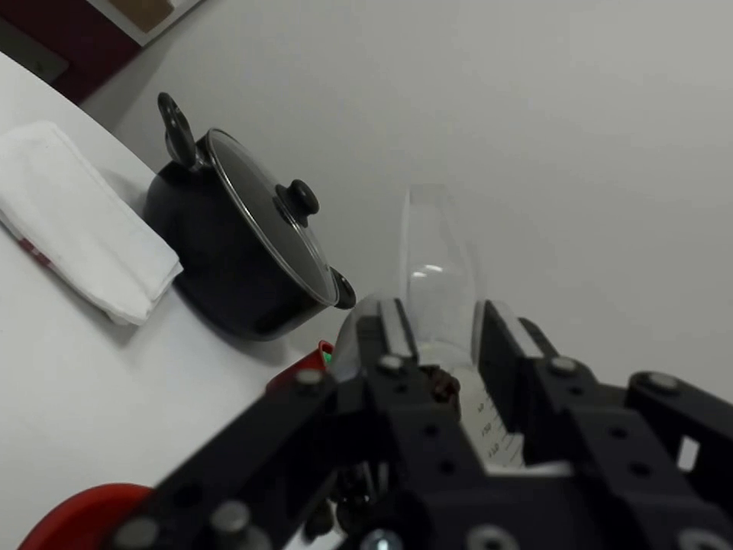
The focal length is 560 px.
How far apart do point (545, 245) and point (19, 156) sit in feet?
2.35

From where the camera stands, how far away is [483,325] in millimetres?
160

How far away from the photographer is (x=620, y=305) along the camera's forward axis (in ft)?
2.79

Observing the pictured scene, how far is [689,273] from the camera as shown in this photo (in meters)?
0.82

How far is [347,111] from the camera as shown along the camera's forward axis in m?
1.01

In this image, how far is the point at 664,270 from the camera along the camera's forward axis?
2.731 feet

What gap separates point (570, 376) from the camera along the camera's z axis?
0.13 m

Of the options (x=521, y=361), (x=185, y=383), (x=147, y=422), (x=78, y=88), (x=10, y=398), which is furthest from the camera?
(x=78, y=88)

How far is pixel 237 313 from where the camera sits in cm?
56.7

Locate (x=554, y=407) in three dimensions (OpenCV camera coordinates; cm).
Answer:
(3.6, 2.6, 11.0)

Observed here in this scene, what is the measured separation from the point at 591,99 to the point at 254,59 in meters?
0.62

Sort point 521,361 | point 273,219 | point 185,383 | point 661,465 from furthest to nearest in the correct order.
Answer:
point 273,219 > point 185,383 > point 521,361 > point 661,465

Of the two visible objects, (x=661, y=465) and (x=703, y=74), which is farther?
(x=703, y=74)

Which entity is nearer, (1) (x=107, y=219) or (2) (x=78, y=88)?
(1) (x=107, y=219)

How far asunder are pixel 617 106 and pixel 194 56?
0.80m

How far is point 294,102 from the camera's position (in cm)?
104.9

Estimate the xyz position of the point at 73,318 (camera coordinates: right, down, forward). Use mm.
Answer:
(-206, 31, 383)

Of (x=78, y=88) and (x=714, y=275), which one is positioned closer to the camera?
(x=714, y=275)

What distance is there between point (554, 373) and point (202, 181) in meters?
0.48

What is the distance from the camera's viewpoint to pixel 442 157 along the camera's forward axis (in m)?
0.94

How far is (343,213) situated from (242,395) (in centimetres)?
53.3

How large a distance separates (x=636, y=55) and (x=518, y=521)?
927mm

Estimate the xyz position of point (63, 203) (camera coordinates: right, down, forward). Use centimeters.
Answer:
(-23.6, -5.6, 42.6)
